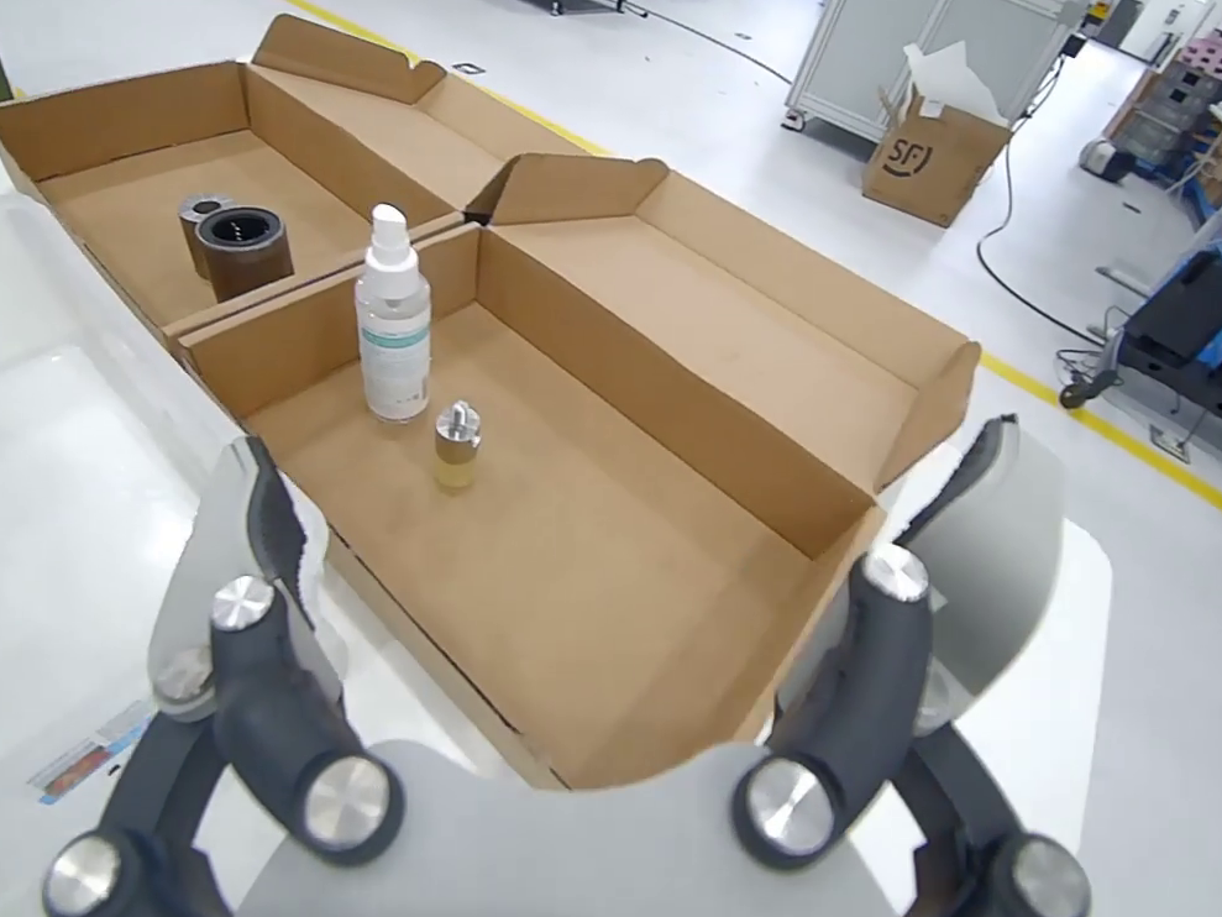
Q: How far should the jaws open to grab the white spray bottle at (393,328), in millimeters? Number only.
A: 38
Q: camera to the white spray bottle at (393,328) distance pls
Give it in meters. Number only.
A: 0.317
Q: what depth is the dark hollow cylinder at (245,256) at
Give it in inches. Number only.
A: 14.1
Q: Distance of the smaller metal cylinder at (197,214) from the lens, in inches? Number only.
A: 15.7
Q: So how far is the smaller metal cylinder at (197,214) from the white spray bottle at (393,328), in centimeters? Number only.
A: 20.5
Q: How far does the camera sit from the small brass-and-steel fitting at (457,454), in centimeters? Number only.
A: 32.9
